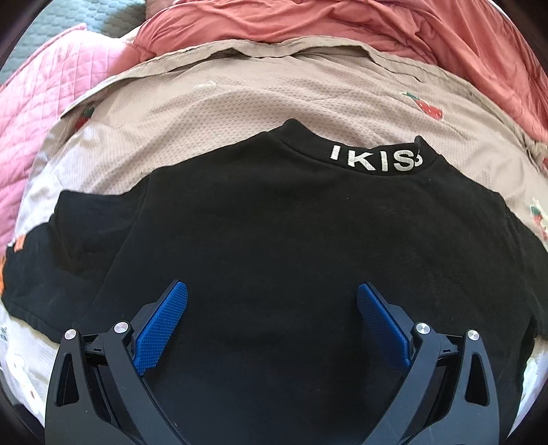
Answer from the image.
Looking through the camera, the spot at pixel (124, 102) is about 23.0 cm away.
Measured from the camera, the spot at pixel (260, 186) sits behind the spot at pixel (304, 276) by 2.7 cm.
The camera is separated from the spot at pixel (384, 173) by 14.4 cm.
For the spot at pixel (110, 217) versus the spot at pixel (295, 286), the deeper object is the spot at pixel (110, 217).
